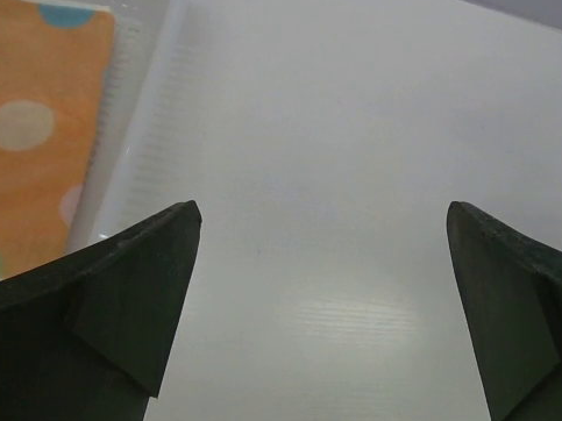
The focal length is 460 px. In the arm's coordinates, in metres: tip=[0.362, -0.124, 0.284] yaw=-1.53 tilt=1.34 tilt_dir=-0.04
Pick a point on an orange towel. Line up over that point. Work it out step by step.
Orange towel: at (23, 133)
Going straight down, the gripper lands at: (229, 311)
Error right in the picture ≈ -0.176 m
Error up in the picture ≈ 0.123 m
Picture right, in the arm's axes = (cos(yaw), sin(yaw)) = (cos(-1.53), sin(-1.53)) = (0.041, -0.999)
Picture up, in the arm's axes = (-sin(yaw), cos(yaw)) = (0.999, 0.041)
Move = error right · picture right + error up · picture up = -0.176 · (0.041, -0.999) + 0.123 · (0.999, 0.041) = (0.116, 0.181) m
Goal = tip + move = (0.362, -0.124) + (0.116, 0.181) = (0.478, 0.057) m
Length of the move = √(0.116² + 0.181²) = 0.215 m
Lined up before the move (within 0.02 m)? 0.215 ≥ 0.02, so no
